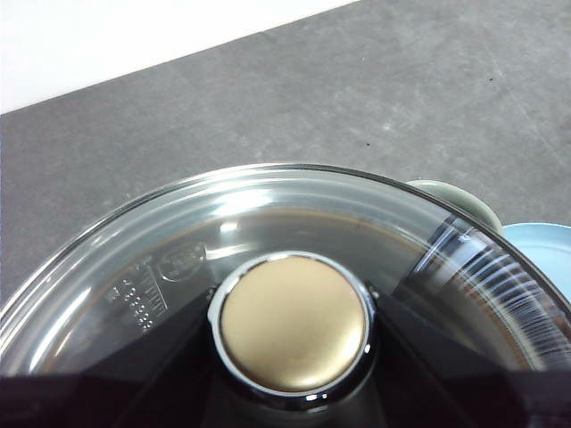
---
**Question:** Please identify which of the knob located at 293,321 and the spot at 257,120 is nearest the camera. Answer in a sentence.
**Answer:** I'd say the knob located at 293,321.

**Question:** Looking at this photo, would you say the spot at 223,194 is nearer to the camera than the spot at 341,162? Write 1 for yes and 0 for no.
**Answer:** 1

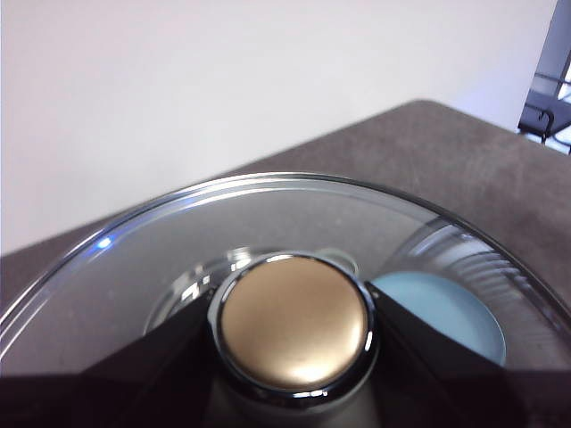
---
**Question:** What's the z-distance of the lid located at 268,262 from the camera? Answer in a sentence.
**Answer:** That's 10.5 centimeters.

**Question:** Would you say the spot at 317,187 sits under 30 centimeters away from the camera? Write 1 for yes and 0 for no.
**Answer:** 1

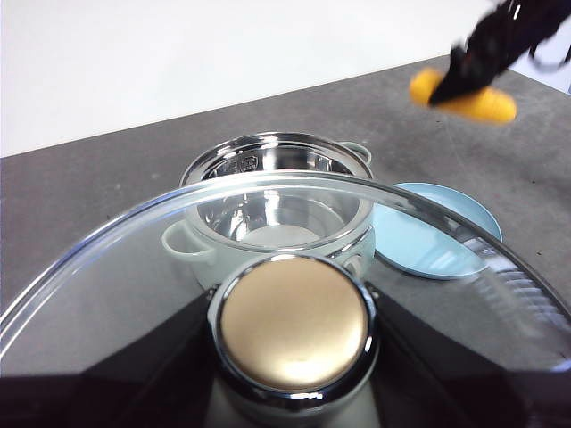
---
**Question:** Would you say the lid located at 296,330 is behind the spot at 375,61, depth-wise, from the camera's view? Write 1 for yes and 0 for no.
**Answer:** 0

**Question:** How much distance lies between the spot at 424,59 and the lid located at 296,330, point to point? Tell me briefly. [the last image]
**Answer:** 118.7 centimeters

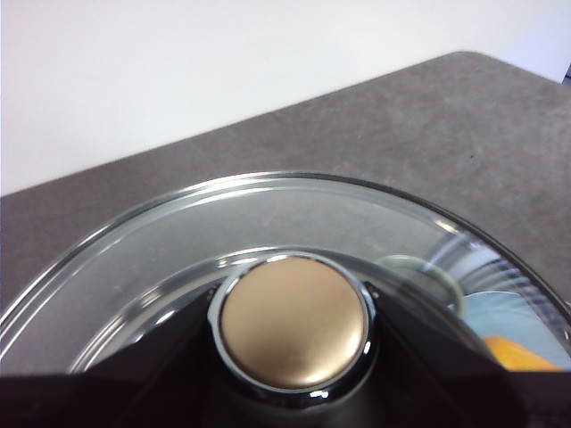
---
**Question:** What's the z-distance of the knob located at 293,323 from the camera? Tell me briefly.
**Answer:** Approximately 9.6 centimeters.

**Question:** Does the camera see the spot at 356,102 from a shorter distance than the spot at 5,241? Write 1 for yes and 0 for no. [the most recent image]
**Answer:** 0

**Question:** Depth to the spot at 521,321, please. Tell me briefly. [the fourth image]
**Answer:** Roughly 15.8 centimeters from the viewpoint.

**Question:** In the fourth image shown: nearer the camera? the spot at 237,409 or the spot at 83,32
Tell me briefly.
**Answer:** The spot at 237,409.

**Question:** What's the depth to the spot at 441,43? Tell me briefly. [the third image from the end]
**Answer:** Roughly 108.5 centimeters.

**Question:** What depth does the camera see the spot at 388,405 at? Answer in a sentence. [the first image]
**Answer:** Its depth is about 10.9 centimeters.

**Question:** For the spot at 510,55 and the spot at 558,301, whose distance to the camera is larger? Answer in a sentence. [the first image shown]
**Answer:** I'd go with the spot at 510,55.

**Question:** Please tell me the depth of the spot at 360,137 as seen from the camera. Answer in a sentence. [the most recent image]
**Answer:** I'd say 64.6 centimeters.

